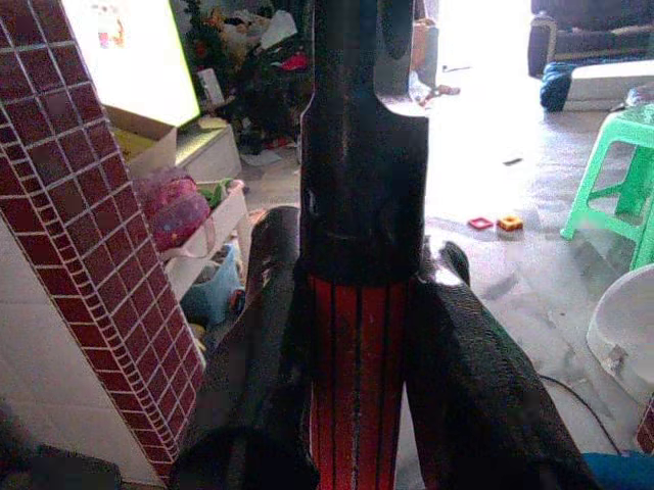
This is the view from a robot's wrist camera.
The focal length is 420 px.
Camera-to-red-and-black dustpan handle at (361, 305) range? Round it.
3 in
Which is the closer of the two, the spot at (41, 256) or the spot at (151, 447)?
The spot at (41, 256)
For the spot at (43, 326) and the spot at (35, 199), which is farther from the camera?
The spot at (43, 326)
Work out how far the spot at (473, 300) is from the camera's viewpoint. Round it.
3 in
